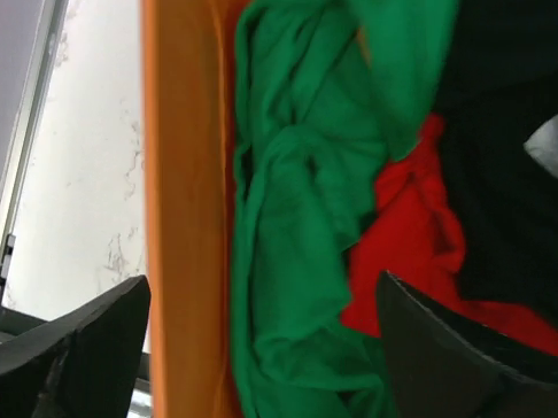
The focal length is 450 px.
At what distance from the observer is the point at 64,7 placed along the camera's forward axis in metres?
0.375

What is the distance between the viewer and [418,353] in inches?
4.20

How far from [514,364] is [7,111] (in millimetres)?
433

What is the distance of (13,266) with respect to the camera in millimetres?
379

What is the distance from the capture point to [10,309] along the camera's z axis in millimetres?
384

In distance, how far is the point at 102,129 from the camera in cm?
37.1

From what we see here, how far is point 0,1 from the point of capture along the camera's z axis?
0.361m

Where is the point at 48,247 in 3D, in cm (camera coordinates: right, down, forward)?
(-19.7, 3.3, 37.6)

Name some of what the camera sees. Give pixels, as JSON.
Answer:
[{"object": "orange tub", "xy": [185, 239]}]

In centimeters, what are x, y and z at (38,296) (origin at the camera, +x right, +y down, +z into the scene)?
(-20.8, 7.6, 37.8)

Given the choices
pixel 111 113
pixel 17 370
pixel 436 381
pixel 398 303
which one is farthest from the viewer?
pixel 111 113

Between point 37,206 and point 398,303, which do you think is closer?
point 398,303

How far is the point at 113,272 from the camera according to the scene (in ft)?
1.216

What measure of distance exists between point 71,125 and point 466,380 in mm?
372

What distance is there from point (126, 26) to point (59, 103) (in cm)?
8.6

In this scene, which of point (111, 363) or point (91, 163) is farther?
point (91, 163)

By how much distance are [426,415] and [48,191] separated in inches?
14.31

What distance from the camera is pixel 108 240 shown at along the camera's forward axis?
0.371 metres
